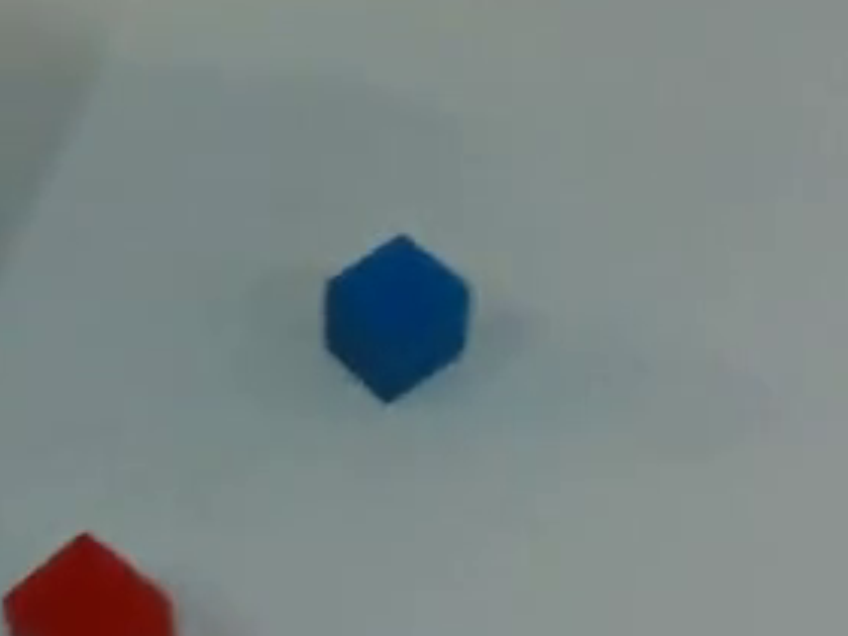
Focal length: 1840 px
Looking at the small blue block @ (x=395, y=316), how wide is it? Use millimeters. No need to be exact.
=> 42 mm
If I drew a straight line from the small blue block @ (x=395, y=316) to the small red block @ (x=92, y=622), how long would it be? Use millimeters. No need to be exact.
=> 121 mm
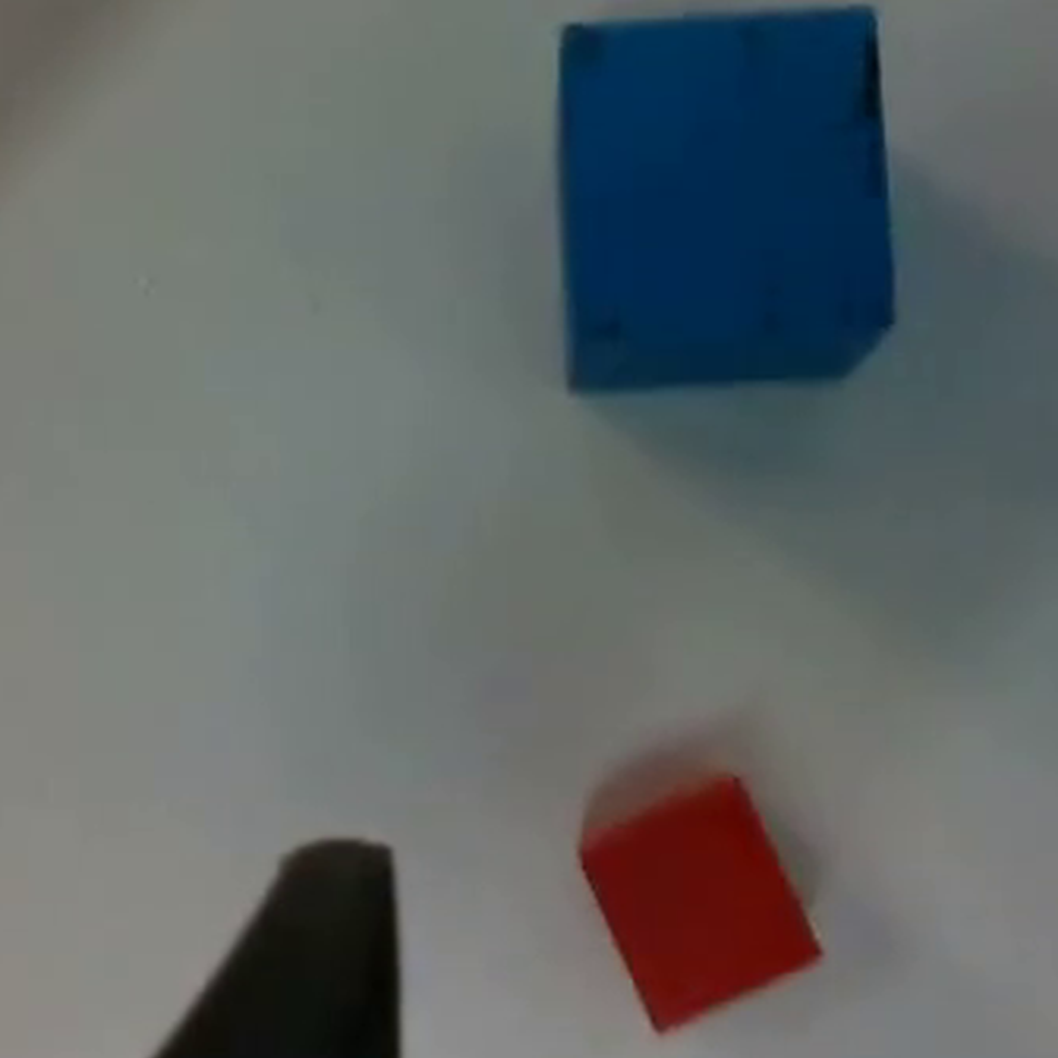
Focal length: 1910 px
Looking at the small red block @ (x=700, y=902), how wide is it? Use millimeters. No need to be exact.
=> 27 mm
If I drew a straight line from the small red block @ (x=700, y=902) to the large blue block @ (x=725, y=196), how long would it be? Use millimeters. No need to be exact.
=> 108 mm
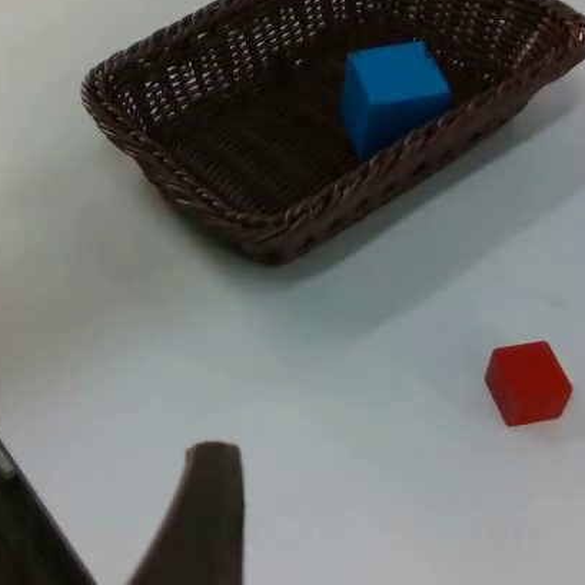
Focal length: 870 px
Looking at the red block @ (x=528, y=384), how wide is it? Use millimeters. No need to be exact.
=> 39 mm
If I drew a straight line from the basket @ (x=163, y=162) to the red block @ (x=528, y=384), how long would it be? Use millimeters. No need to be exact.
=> 224 mm
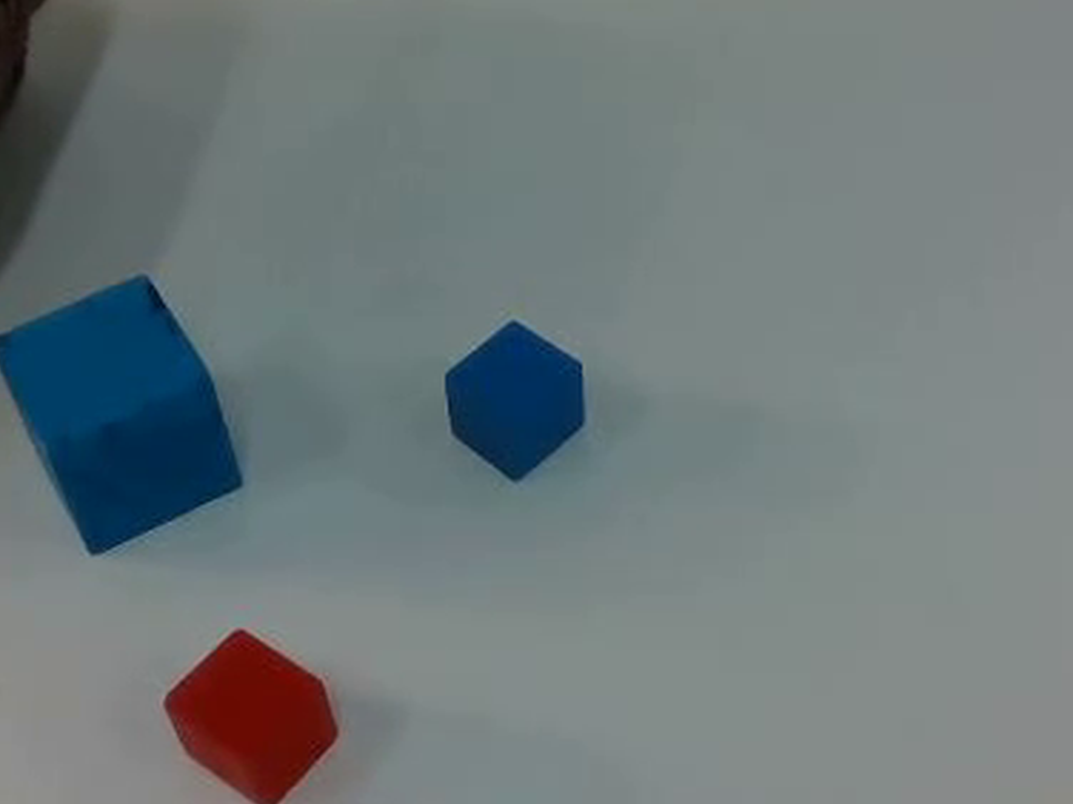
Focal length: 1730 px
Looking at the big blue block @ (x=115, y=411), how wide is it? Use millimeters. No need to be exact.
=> 49 mm
